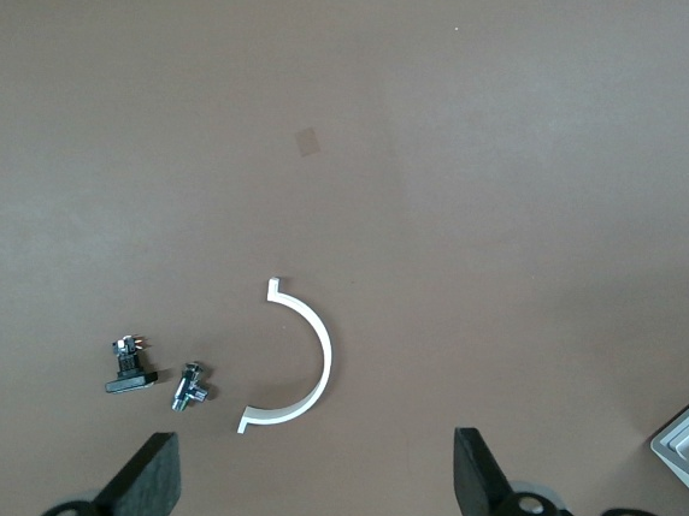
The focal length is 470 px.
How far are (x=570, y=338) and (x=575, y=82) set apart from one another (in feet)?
0.990

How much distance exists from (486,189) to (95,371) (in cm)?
52.3

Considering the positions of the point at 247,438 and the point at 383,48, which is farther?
the point at 247,438

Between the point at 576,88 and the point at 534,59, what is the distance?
0.059 metres

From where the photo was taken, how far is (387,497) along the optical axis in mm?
579

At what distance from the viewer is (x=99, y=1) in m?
0.540

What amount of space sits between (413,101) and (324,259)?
0.211m

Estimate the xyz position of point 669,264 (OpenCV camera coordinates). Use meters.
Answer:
(0.388, 0.007, 0.549)

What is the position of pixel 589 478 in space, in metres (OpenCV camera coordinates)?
(0.306, 0.275, 0.571)

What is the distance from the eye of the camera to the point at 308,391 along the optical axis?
0.570m

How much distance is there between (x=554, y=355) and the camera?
560 mm

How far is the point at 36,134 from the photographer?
55.3 centimetres

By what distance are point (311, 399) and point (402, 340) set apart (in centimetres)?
13.0

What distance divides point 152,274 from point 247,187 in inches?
6.19

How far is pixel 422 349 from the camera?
56.3 cm

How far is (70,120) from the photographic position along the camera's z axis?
55.1cm

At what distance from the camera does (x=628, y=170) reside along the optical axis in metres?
0.542

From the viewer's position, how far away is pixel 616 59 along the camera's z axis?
0.533m

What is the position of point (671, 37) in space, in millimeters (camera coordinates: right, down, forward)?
(373, -252, 529)

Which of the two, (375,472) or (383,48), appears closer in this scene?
(383,48)

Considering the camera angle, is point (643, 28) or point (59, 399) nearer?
point (643, 28)
